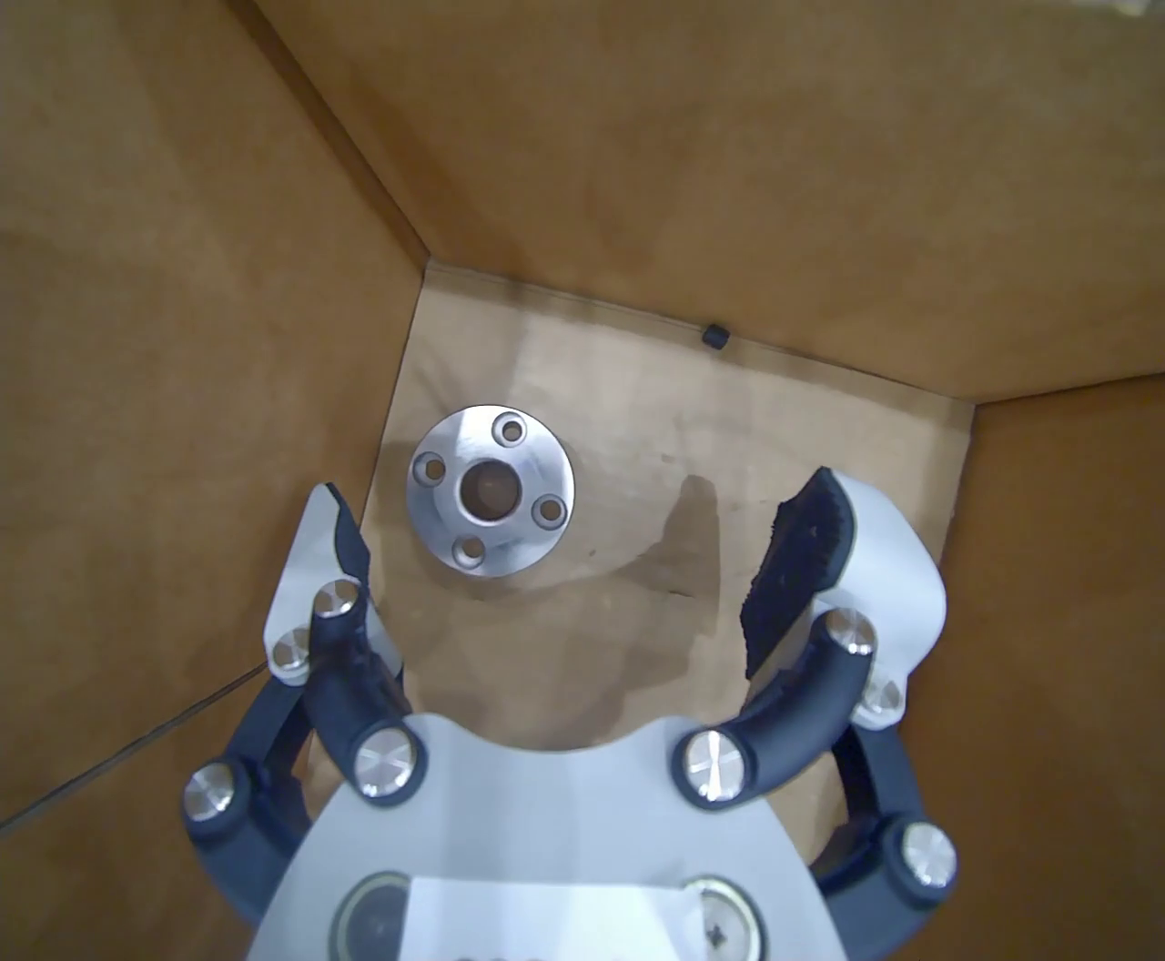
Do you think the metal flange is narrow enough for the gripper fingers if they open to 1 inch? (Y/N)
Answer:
N
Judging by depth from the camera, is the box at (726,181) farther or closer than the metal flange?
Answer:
closer
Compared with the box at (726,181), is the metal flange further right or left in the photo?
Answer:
left
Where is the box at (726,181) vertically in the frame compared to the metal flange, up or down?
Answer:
up
